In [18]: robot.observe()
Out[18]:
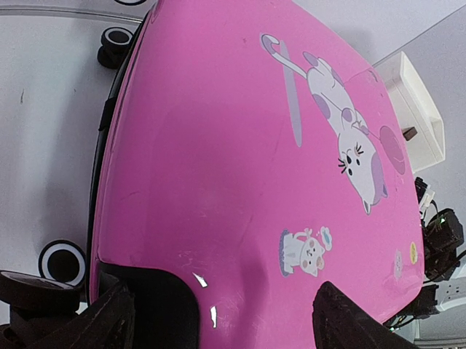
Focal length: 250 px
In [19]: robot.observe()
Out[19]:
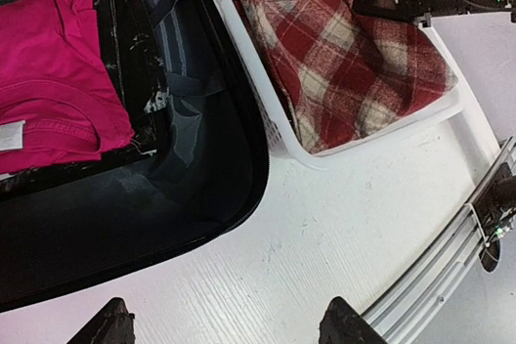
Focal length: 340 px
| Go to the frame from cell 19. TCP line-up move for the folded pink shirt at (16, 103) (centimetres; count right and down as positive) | [-20, -1] |
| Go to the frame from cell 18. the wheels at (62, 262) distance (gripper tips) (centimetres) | 23 |
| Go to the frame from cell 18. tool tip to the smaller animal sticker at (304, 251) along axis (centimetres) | 3 |
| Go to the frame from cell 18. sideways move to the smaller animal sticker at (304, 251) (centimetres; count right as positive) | +4 |
